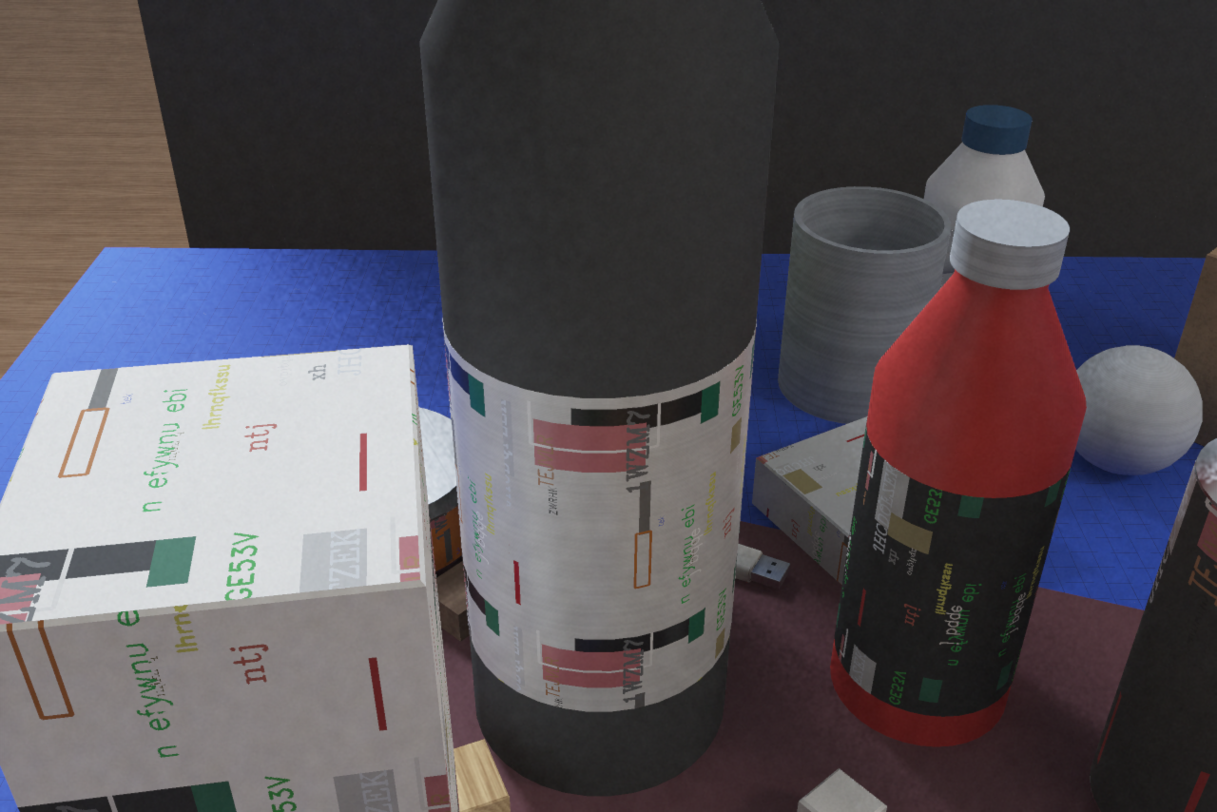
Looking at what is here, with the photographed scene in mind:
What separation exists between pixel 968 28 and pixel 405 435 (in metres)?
0.682

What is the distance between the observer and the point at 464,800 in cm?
36.2

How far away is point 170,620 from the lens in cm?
18.8

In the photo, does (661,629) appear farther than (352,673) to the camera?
Yes

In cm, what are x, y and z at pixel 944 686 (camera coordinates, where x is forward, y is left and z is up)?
(39.4, -10.9, -9.1)

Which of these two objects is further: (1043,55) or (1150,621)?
(1043,55)

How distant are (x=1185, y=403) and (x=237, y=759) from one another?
0.430 metres

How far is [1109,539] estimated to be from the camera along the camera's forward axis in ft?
1.649

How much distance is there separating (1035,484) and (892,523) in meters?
0.044

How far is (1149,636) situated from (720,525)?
0.416 ft

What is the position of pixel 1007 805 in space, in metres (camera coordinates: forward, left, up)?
(0.390, -0.128, -0.129)

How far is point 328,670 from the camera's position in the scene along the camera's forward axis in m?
0.200

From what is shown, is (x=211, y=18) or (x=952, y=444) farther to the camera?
(x=211, y=18)

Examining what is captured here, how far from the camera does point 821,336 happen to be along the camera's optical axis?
1.812 feet

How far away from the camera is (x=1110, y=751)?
374mm

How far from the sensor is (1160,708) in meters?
0.347

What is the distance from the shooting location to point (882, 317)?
538 mm
